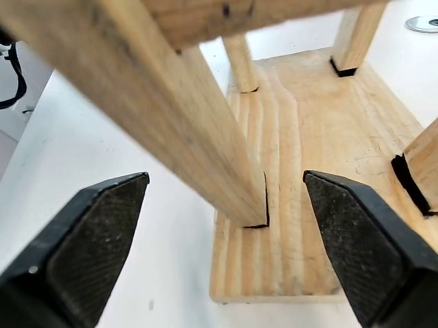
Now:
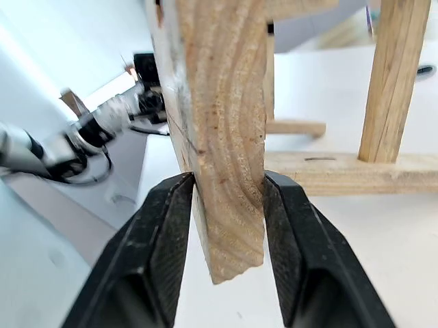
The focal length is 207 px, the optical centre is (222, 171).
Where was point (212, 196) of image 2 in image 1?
moved
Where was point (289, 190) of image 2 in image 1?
on the gripper
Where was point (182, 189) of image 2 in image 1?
on the gripper
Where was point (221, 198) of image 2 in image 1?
moved
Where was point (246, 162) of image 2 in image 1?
moved
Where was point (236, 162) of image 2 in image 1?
moved
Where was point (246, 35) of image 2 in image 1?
moved
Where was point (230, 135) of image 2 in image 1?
moved
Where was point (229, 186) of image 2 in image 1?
moved
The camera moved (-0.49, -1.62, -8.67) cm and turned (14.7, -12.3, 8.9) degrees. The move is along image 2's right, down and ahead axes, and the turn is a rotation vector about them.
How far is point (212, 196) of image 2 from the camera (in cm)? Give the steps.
Match in image 1: it moved, so can't triangulate
Depth by eye: about 9.1 cm
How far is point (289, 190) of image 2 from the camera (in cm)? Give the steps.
Match in image 1: it moves with the camera, so can't triangulate
Depth by eye: about 7.6 cm
